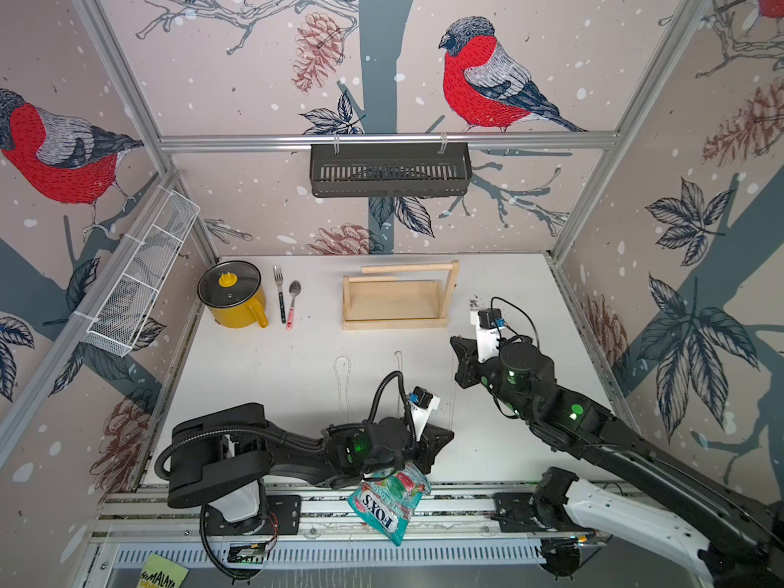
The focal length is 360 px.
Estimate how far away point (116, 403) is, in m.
0.821
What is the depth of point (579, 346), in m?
1.017
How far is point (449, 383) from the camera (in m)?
0.939
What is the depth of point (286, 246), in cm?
123.8
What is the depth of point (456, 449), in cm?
83.6
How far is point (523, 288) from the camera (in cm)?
114.2
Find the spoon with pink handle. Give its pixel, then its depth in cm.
(295, 287), 113.0 cm
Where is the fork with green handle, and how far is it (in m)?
(277, 270), 1.178 m
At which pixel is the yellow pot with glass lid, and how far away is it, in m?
(235, 293), 0.976 m
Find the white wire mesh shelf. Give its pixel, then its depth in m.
(116, 329), 0.733 m
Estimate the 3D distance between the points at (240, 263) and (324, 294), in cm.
26.9
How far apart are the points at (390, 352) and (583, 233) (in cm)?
73.5
